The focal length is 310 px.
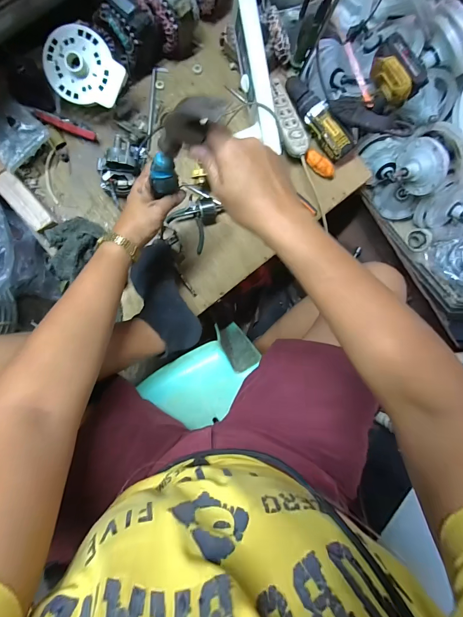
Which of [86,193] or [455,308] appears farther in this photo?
[455,308]

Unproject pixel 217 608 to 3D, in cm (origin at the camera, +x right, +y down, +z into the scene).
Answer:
(-0.8, 15.7, 17.9)

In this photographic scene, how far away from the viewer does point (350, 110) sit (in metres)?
0.58

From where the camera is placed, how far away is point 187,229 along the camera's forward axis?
0.61 meters

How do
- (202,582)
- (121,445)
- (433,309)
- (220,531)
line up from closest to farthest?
(202,582)
(220,531)
(121,445)
(433,309)

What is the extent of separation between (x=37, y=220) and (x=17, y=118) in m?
0.18

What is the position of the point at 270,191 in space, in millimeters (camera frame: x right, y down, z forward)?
(36, -110, 280)

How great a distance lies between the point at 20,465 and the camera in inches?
9.27

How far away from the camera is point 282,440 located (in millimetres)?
447

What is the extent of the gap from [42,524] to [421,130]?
0.91 meters

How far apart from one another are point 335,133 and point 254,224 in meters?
0.46

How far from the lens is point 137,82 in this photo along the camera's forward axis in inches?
23.40

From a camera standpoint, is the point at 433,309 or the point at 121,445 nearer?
the point at 121,445

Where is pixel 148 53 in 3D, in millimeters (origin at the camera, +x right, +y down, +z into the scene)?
(-166, -513, 568)

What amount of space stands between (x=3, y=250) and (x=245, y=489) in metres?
0.64

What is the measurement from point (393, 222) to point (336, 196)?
300mm

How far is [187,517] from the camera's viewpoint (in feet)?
0.78

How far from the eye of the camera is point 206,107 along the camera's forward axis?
0.25m

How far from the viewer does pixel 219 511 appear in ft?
0.84

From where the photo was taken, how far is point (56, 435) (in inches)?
10.41

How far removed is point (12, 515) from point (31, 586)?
0.141 ft

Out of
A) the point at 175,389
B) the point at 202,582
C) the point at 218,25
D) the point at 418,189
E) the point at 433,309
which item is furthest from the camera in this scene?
the point at 433,309
